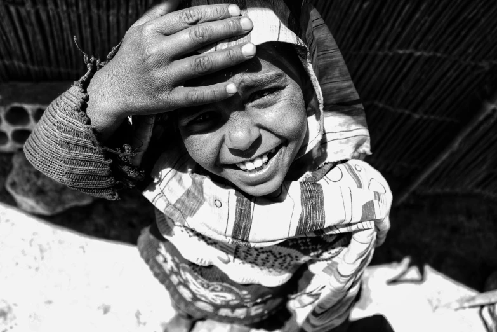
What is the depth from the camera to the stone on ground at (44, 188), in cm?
65.5
